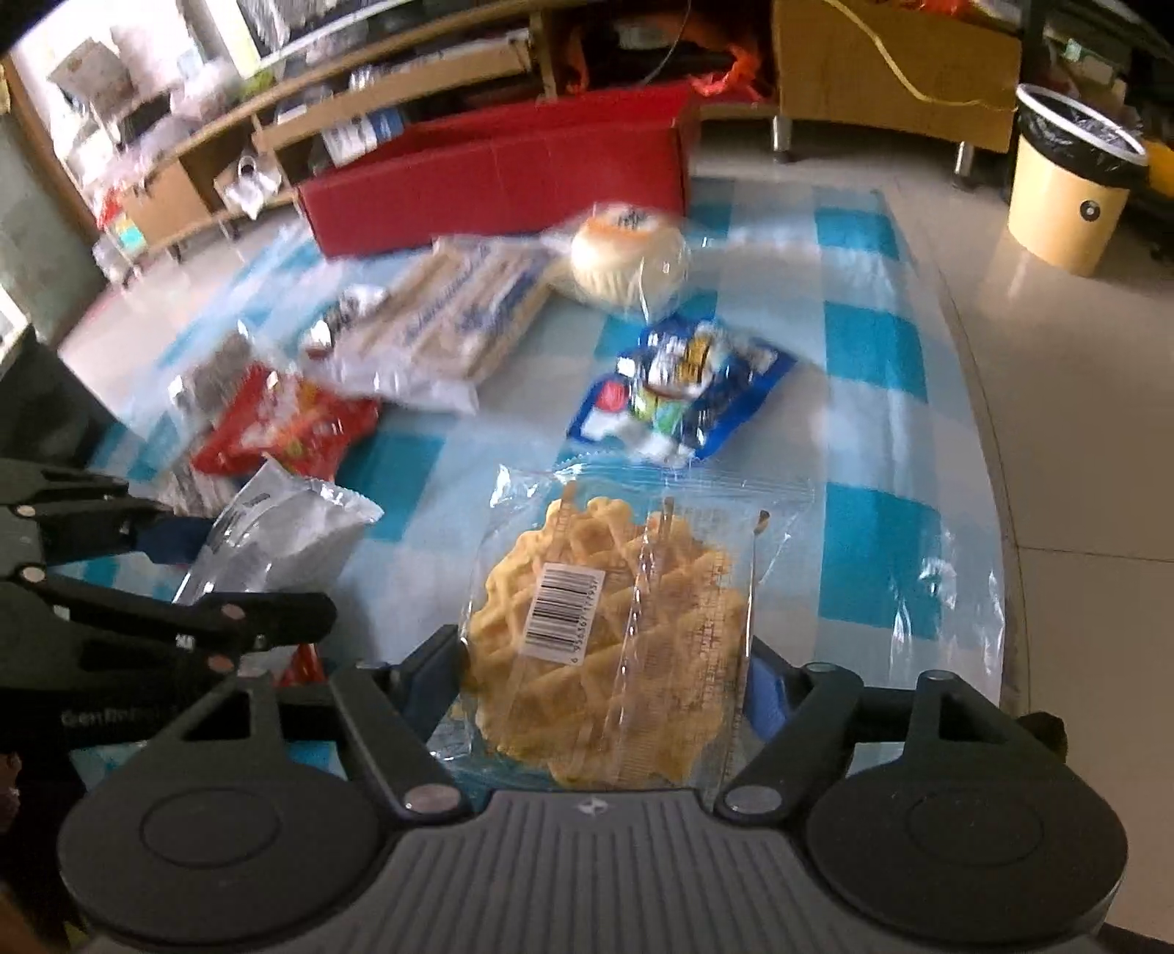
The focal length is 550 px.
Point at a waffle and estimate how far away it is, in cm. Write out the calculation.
Position in the image: (670, 617)
Edge pixels: (467, 625), (737, 662)
Apparent size = √((737 - 467)² + (662 - 625)²) = 273 px
Physical size ≈ 6.5 cm
Distance from the camera = focal length · physical size / apparent size = 550 · 6.5 / 273 = 13.1 cm
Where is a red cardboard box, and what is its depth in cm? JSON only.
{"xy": [523, 166], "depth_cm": 27.8}
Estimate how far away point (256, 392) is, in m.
0.243
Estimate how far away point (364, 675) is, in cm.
8.7
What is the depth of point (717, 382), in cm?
22.1
